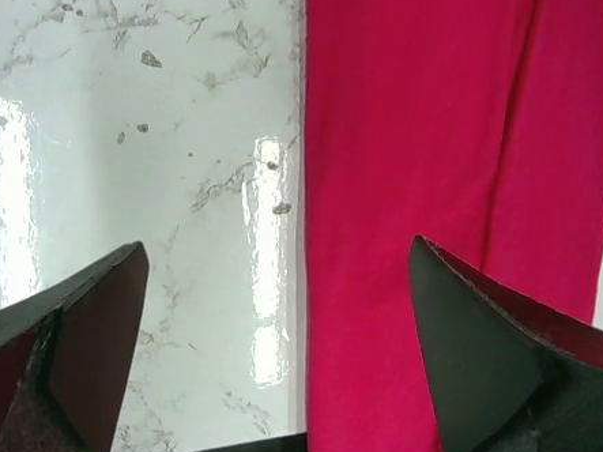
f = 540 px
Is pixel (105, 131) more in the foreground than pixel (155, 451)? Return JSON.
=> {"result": true}
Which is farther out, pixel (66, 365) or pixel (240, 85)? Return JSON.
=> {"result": "pixel (240, 85)"}
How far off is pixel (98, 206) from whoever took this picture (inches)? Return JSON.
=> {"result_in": 10.3}
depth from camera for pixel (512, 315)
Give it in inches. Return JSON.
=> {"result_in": 3.7}
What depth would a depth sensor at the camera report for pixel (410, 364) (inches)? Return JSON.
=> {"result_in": 13.4}
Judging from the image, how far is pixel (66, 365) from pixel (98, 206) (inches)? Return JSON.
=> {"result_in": 7.1}
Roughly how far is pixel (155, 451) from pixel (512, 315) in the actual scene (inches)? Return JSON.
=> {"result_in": 10.3}
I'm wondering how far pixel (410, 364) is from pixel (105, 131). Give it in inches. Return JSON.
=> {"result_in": 9.0}
